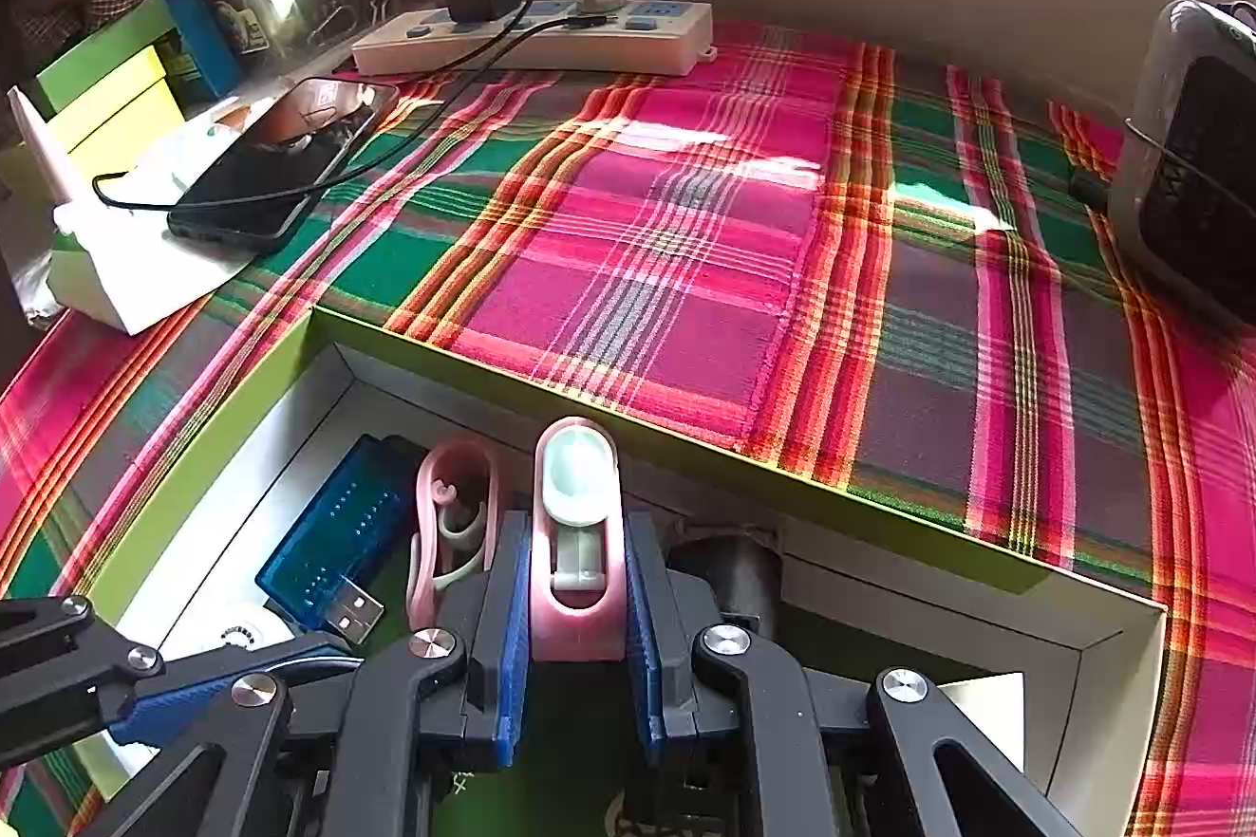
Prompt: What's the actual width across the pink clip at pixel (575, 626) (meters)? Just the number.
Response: 0.018

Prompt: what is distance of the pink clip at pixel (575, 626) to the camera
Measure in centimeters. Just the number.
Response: 10.1

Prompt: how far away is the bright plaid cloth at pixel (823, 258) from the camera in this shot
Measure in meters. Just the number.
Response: 0.192

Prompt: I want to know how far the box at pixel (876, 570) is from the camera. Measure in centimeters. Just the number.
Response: 10.9

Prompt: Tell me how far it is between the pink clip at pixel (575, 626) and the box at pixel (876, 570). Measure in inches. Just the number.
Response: 2.6

